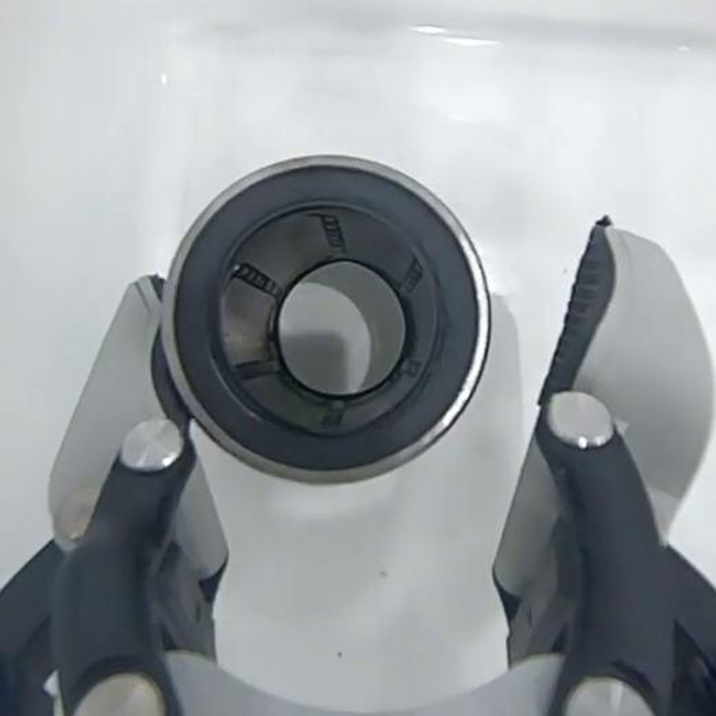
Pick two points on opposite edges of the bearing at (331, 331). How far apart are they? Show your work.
Physical size ≈ 5.0 cm
Opposite edges: (253, 174), (398, 465)
Apparent size = sqrt((398 - 253)^2 + (465 - 174)^2) = 325 px
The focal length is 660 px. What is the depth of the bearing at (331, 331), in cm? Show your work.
Depth = focal length * physical size / apparent size = 660 * 5.0 / 325 = 10.2 cm
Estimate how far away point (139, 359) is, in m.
0.101
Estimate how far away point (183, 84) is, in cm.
17.5
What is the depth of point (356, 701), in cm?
16.3
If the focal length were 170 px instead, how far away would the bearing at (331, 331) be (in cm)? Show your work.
Depth = focal length * physical size / apparent size = 170 * 5.0 / 325 = 2.6 cm
